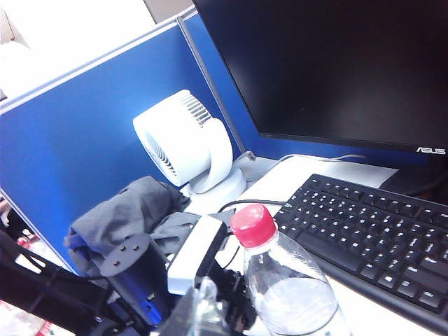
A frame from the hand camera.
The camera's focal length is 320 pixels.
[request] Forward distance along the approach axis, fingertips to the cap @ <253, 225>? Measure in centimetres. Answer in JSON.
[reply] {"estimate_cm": 12.0}
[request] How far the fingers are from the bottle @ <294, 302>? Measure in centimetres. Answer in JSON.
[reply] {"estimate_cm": 17.5}
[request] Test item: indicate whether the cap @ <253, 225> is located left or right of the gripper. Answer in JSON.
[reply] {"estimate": "right"}
